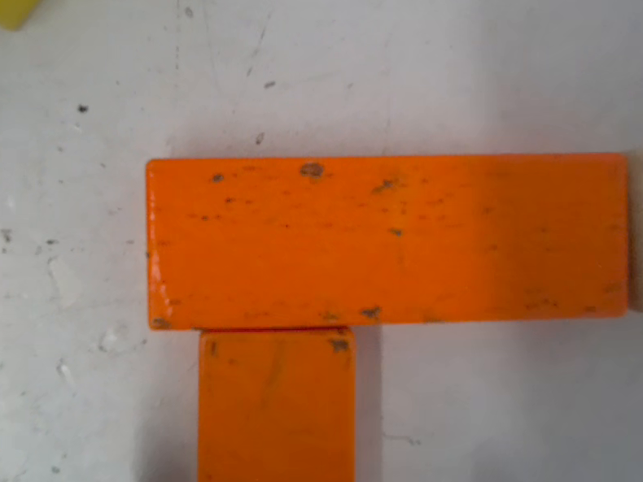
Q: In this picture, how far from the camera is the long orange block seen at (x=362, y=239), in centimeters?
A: 9.7
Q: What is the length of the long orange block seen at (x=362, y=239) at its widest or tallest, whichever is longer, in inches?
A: 3.4
